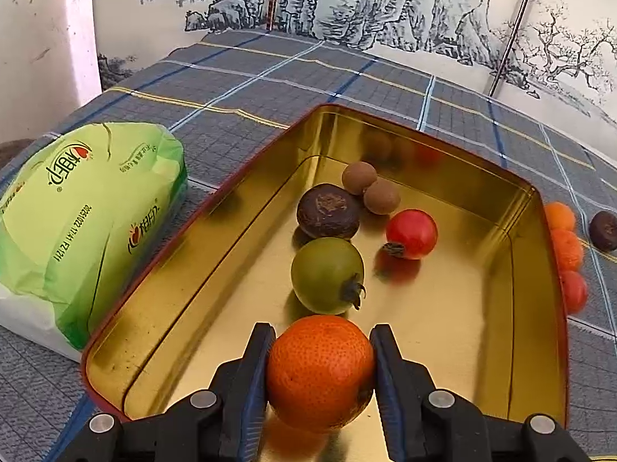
Question: If you moved straight from the lens to each object at the same pace, which trip, to the orange mandarin at pixel (320, 373) or the dark fruit at pixel (329, 211), would be slower?
Answer: the dark fruit

Question: Should a planner that only sees the right half of the picture be able to grasp the red tomato at pixel (411, 234)?
Answer: yes

Question: Where would you grab the green tissue pack, its left or right side, to pull it out toward the nearest side edge of the image?
Answer: left

Question: Which would a vertical shutter slit moving right-to-left across the frame expose last, the orange mandarin at pixel (320, 373) or the green tissue pack?
Answer: the green tissue pack

